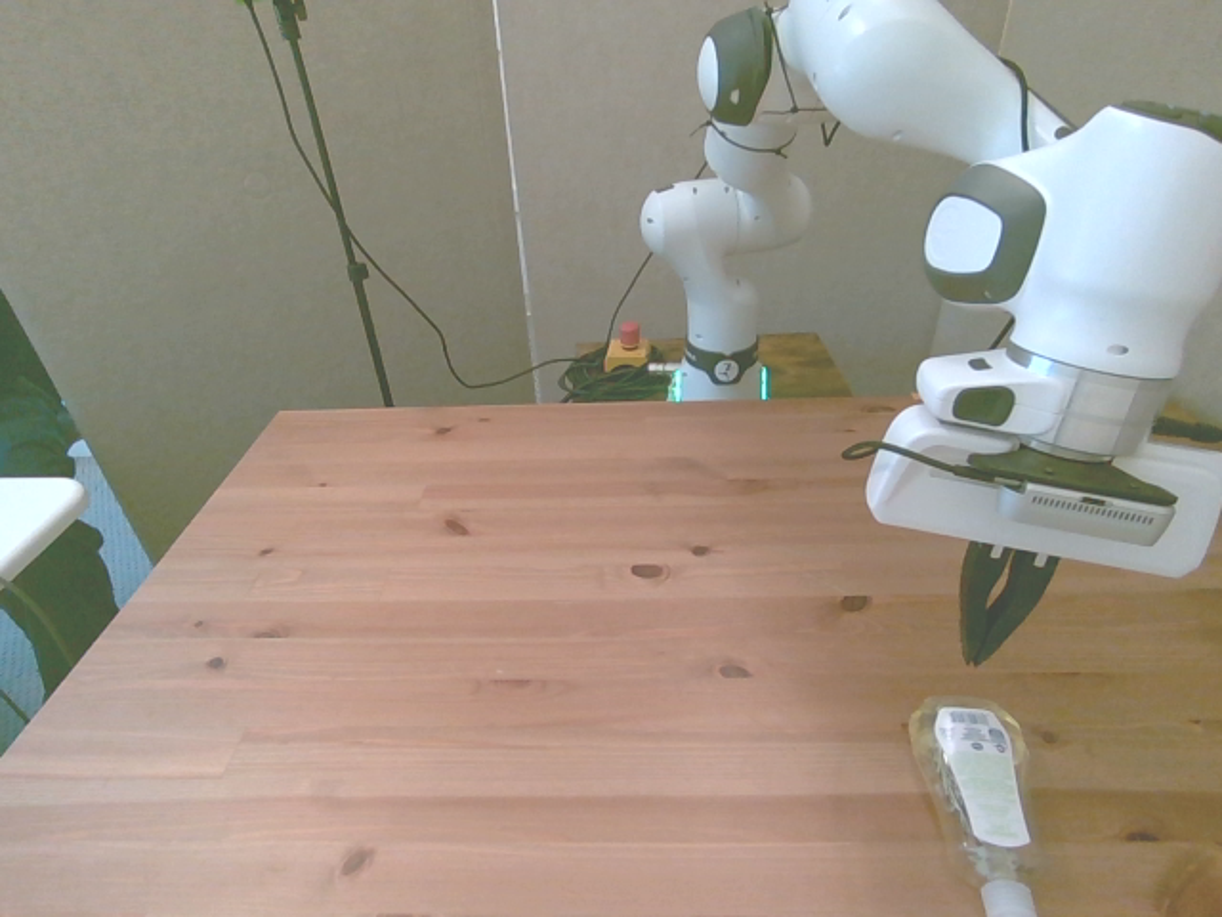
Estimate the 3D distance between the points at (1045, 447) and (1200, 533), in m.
0.109
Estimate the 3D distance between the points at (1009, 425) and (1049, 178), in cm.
14.1
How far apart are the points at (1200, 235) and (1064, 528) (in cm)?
17.8
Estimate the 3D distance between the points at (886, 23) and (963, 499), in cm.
37.2
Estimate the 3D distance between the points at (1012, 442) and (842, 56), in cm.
35.0
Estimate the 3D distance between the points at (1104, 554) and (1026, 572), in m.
0.044
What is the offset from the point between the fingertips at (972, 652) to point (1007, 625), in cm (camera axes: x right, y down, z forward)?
1.1, -2.4, -2.4
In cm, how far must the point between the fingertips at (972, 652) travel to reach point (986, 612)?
4.1
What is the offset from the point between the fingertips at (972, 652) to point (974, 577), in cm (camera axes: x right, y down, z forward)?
-1.3, -5.7, -3.0
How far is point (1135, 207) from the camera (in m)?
0.381
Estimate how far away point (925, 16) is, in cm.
57.6
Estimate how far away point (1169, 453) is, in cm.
44.5
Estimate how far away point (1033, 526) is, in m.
0.469
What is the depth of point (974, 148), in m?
0.608
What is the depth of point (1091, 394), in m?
0.411
